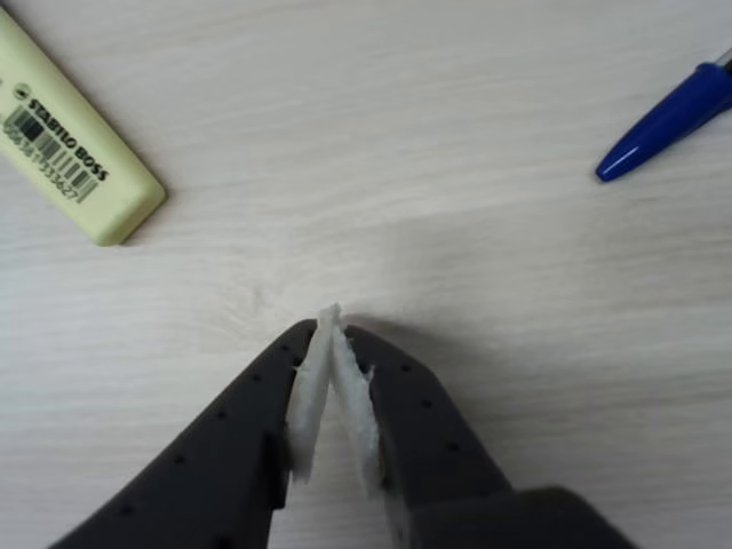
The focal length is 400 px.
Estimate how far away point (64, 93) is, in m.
0.13
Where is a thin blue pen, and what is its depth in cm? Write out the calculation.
Pixel: (669, 116)
Endpoints: (657, 103), (681, 140)
Span in the image = √((681 − 657)² + (140 − 103)²) = 44 px
Physical span ≈ 1.2 cm
Distance = focal length × physical span ÷ span in the image = 400 × 1.2 ÷ 44 = 10.9 cm
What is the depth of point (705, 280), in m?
0.12
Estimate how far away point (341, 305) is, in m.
0.13
